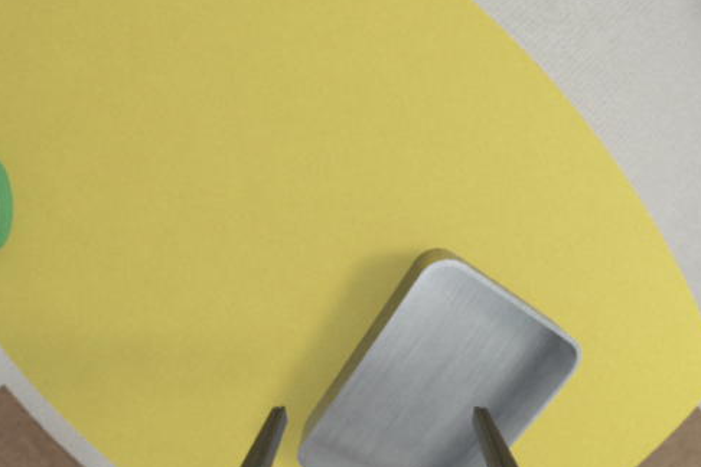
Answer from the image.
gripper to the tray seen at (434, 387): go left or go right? right
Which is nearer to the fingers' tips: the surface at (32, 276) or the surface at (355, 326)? the surface at (355, 326)
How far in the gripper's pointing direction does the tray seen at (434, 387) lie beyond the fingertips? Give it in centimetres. 9.7 centimetres
